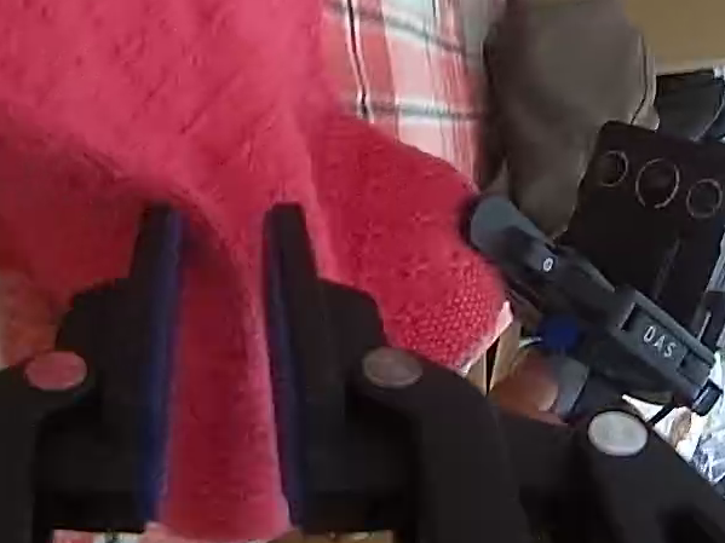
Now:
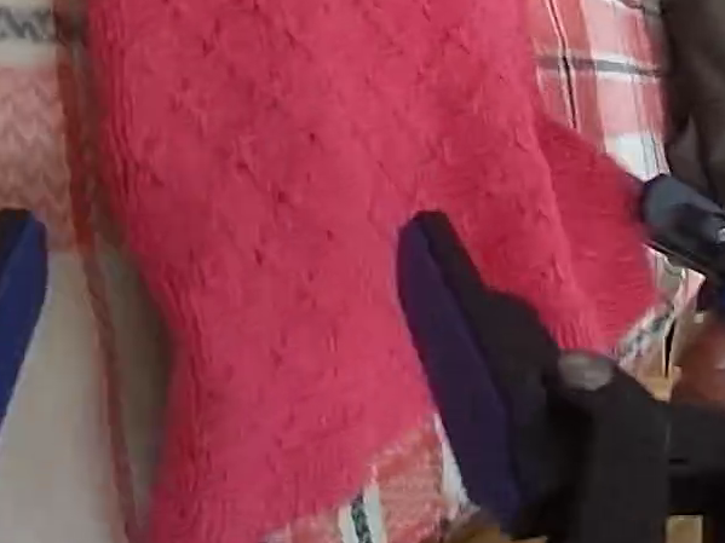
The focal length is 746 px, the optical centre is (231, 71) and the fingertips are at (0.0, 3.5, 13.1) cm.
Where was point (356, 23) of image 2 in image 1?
[114, 76]
